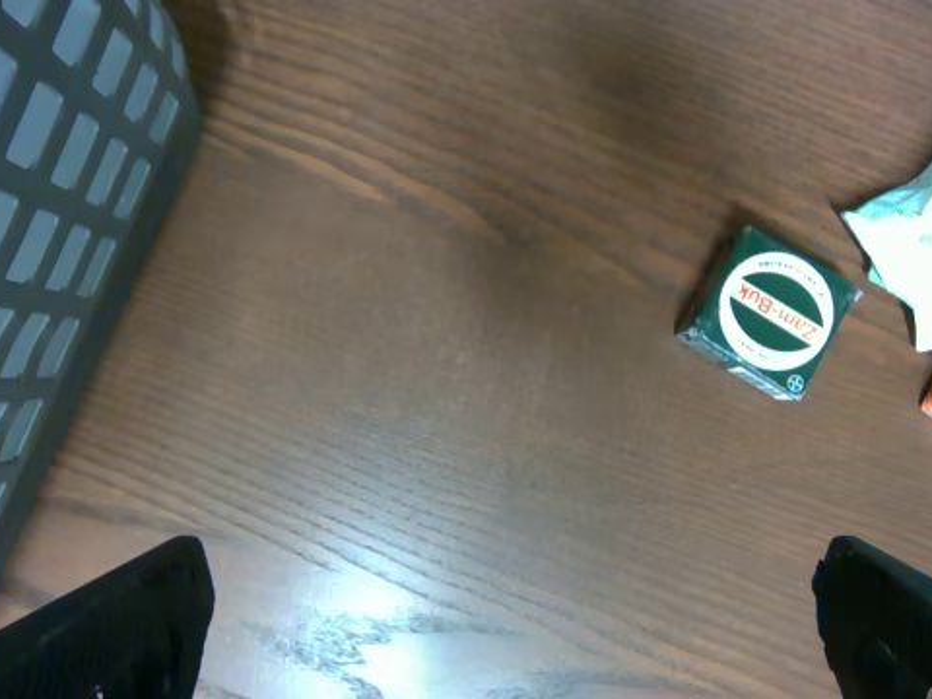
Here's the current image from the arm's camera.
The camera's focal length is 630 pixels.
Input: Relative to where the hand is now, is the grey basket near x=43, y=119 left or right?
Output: left
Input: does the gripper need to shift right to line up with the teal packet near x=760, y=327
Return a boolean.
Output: true
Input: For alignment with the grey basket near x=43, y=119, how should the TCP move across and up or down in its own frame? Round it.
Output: left by 6 inches, then up by 2 inches
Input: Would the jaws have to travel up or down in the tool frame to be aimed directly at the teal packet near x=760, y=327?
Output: down
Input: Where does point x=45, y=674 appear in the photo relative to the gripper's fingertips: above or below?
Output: below
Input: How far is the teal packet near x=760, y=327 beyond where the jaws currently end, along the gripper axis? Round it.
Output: about 8 inches
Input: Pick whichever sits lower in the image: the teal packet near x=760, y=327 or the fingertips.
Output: the fingertips
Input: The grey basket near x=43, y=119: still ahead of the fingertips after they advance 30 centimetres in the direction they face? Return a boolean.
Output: false
